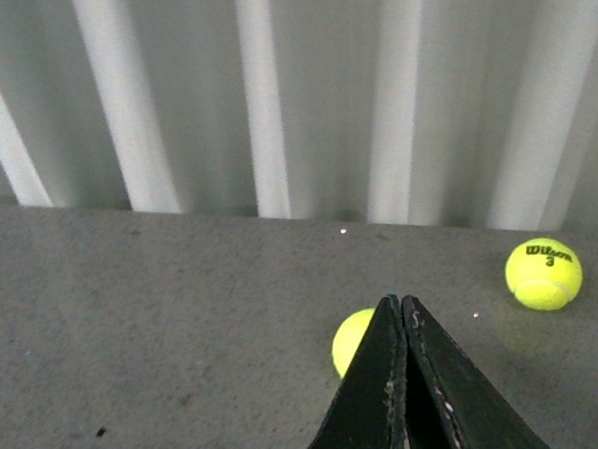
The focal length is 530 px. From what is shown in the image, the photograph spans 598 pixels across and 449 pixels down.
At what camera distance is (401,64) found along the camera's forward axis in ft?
1.635

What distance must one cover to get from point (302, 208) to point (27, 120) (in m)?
0.313

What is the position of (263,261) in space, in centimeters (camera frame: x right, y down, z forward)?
(-3.8, 4.0, 57.9)

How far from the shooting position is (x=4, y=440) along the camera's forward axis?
1.374 ft

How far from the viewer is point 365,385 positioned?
7.5 cm

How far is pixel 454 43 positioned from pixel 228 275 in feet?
1.056

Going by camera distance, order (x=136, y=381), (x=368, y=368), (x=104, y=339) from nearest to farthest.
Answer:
(x=368, y=368) → (x=136, y=381) → (x=104, y=339)

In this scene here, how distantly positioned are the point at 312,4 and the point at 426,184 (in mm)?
228

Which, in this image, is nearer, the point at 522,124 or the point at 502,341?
the point at 502,341

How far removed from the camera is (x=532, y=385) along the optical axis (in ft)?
1.435

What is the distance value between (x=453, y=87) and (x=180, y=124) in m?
0.292

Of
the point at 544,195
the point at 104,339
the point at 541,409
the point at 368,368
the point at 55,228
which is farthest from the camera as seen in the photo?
the point at 55,228

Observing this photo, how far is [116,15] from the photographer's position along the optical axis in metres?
0.502

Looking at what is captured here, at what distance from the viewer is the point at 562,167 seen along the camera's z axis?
0.546 meters

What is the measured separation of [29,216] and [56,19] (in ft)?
0.784

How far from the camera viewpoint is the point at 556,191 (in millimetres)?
569

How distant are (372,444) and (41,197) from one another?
2.214 feet

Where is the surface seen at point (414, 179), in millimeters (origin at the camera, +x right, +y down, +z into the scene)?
(128, -50, 576)

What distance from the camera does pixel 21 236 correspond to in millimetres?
626

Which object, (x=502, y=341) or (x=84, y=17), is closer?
(x=502, y=341)

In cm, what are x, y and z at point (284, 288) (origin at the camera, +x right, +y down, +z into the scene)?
(-1.4, 6.4, 54.2)

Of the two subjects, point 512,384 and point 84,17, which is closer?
point 512,384

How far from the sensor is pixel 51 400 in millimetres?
445
